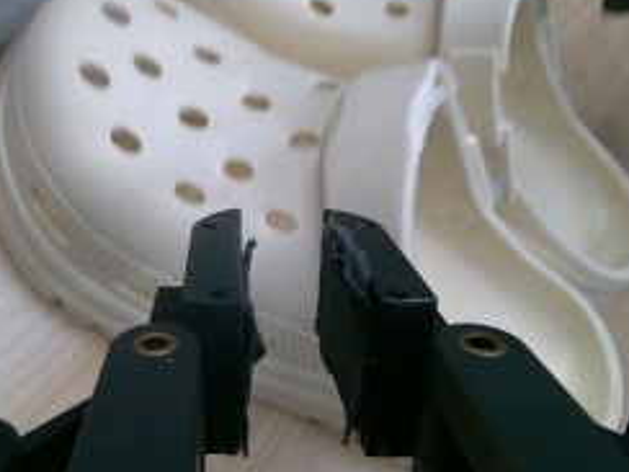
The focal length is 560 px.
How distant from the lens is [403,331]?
0.082m

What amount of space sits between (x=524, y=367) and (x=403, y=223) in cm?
7.6

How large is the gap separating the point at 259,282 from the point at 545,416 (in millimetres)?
105

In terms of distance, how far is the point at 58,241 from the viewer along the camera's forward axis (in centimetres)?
16.3

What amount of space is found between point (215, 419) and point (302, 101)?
0.397ft

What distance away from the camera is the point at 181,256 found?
15.3 centimetres

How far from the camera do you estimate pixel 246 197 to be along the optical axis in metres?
0.161

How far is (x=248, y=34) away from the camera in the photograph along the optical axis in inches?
8.46

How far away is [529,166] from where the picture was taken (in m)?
0.287

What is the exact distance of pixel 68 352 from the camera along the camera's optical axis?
185mm

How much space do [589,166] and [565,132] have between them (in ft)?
0.068

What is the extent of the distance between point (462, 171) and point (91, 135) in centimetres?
12.7

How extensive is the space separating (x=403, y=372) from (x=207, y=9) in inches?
6.95

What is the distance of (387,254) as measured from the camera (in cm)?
9.4

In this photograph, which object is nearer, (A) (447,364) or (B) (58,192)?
(A) (447,364)

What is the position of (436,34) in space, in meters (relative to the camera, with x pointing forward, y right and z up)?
(0.207, 0.042, 0.070)

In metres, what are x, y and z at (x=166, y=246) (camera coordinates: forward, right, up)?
(0.152, -0.042, -0.003)

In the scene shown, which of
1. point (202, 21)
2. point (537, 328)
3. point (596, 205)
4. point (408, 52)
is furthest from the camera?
point (596, 205)

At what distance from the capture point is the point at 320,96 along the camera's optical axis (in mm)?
182

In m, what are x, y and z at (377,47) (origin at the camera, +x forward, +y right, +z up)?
(0.213, 0.022, 0.069)

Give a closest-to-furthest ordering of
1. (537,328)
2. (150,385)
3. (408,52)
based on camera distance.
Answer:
1. (150,385)
2. (408,52)
3. (537,328)

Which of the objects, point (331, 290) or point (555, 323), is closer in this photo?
point (331, 290)
